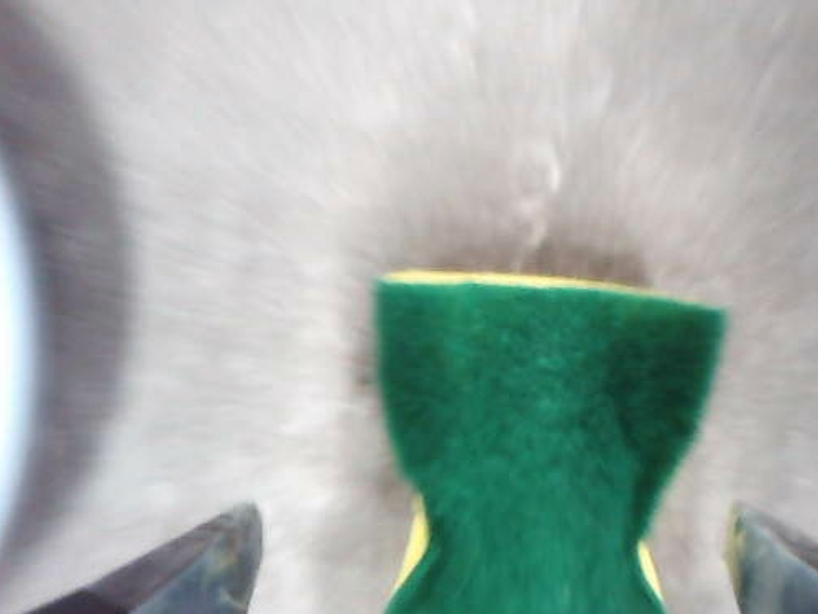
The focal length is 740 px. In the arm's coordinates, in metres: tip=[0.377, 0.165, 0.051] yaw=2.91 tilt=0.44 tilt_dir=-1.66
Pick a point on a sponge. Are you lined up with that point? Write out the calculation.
Sponge: pixel (542, 398)
Spot straight below the gripper: (498, 515)
Error right in the image ≈ 0.009 m
Error up in the image ≈ 0.023 m
Image right, in the arm's axes = (cos(yaw), sin(yaw)) = (cos(2.91), sin(2.91)) = (-0.973, 0.230)
Image up, in the arm's axes = (-sin(yaw), cos(yaw)) = (-0.230, -0.973)
Move = error right × image right + error up × image up = 0.009 × (-0.973, 0.230) + 0.023 × (-0.230, -0.973) = (-0.014, -0.020) m
Goal = tip + move = (0.377, 0.165) + (-0.014, -0.020) = (0.363, 0.145) m
Distance to move = √((-0.014)² + (-0.020)²) = 0.024 m
Lined up (within 0.02 m)? 0.024 ≥ 0.02, so no
